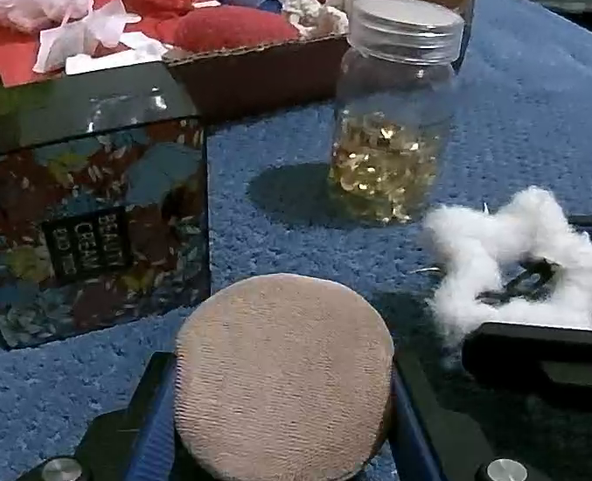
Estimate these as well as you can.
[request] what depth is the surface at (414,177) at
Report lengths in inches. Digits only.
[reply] 7.6
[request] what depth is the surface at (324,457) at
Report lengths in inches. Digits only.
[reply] 4.1
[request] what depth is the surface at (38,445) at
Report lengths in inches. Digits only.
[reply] 4.8
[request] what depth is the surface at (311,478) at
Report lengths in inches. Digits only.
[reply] 3.9
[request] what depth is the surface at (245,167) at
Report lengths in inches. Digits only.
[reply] 8.7
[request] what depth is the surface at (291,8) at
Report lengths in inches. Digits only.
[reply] 12.6
